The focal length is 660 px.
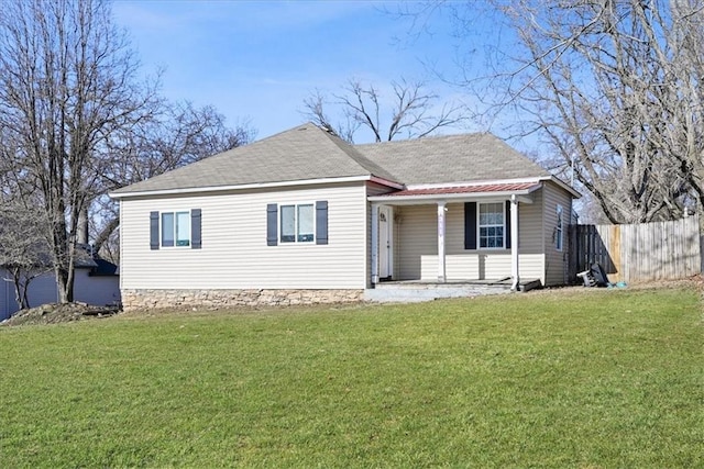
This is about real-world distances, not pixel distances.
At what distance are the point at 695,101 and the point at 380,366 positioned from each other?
5535mm

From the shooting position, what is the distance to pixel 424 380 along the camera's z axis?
6.73 meters

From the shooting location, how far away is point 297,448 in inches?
197

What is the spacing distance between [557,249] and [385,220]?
4734 mm

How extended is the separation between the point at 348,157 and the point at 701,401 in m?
12.6

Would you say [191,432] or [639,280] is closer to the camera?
[191,432]

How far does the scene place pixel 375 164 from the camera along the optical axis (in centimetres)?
1897

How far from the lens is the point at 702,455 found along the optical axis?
14.7 feet

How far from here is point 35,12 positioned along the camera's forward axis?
21.0 meters

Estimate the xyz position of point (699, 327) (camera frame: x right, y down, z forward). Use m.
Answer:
(4.59, 1.24, 8.73)

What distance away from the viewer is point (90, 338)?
10.8 m

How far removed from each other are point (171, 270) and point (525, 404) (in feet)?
46.7

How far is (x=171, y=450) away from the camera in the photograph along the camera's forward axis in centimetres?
505

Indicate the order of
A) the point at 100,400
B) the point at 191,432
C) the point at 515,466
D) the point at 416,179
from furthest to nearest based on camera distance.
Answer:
the point at 416,179
the point at 100,400
the point at 191,432
the point at 515,466

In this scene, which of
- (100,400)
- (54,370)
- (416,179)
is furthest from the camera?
(416,179)

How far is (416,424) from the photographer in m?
5.41

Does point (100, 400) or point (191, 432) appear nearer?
point (191, 432)

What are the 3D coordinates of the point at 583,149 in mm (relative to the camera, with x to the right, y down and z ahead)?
(7213, -2638, 20594)

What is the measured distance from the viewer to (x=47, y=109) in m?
21.5

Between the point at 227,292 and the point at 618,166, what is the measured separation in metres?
16.3

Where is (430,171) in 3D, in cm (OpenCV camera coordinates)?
(211, -168, 1772)

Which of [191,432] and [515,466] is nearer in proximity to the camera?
[515,466]

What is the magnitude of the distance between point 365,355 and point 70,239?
17.1 metres
